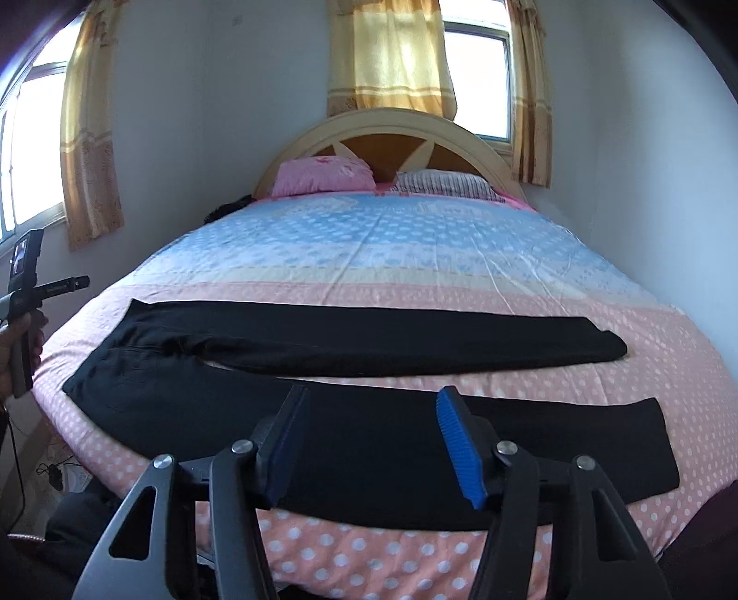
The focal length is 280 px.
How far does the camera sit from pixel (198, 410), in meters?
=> about 0.248 m
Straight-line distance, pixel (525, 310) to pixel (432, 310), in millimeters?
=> about 160 mm
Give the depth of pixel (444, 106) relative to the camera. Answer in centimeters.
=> about 145.2 cm
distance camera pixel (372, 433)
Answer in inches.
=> about 9.0 in
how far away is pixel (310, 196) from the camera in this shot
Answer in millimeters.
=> about 1358 mm
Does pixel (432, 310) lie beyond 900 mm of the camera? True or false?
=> false
